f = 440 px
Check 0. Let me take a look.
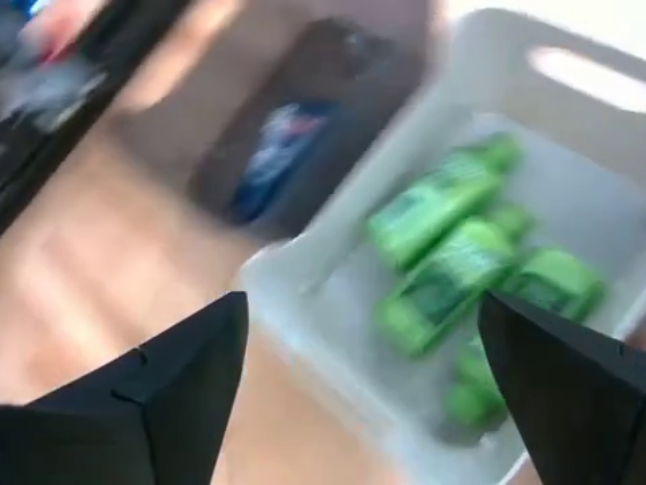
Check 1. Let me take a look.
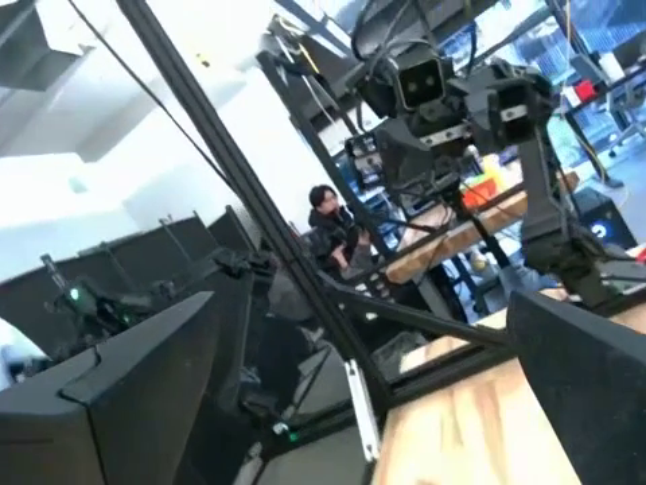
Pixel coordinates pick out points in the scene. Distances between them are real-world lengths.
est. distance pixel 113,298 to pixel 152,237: 2.858 m
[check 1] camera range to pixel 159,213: 4.355 m
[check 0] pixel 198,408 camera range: 0.076 m
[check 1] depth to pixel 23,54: 2.474 m
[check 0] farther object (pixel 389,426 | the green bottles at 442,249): the green bottles at 442,249
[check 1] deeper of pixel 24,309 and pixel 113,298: pixel 24,309
